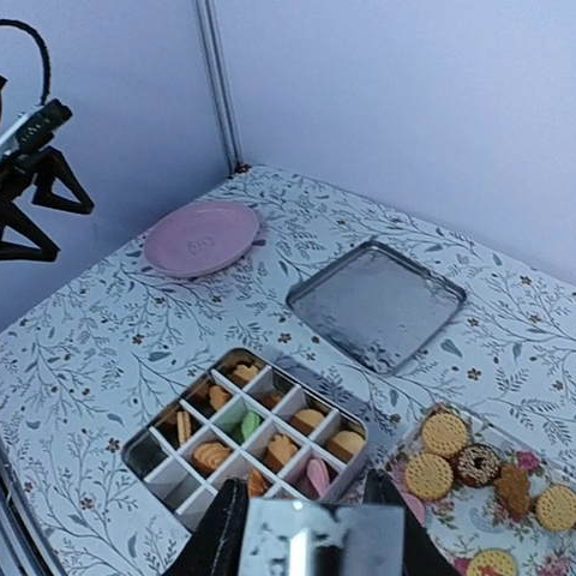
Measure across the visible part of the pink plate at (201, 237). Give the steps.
True span ≈ 19.3 cm
Edge pixels: (151, 263), (253, 212)
Span in the image = √((253 - 151)² + (263 - 212)²) = 114 px
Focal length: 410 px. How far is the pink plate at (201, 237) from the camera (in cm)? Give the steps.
Distance from the camera = focal length · true span / span in the image = 410 · 19.3 / 114 = 69.4 cm
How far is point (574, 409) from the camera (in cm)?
37.9
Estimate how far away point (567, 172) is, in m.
0.45
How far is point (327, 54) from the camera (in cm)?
59.5
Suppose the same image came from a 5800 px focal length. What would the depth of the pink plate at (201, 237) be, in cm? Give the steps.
Distance from the camera = focal length · true span / span in the image = 5800 · 19.3 / 114 = 981.9 cm
